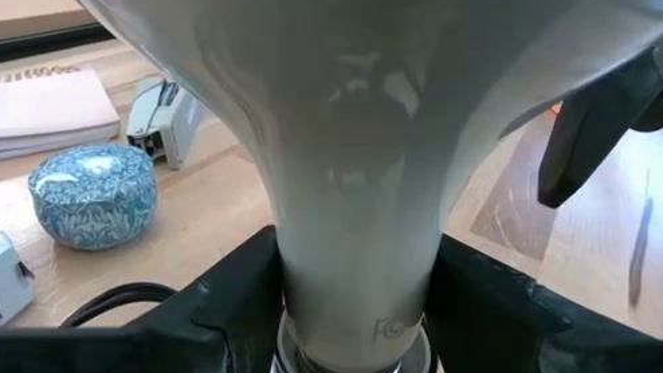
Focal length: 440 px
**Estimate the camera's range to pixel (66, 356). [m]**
about 0.034 metres

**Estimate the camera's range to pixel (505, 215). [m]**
about 0.298 metres

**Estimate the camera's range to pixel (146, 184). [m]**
about 0.224 metres

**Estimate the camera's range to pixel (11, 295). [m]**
about 0.179 metres

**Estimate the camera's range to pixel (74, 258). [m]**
about 0.220 metres

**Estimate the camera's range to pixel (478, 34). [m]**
about 0.048 metres

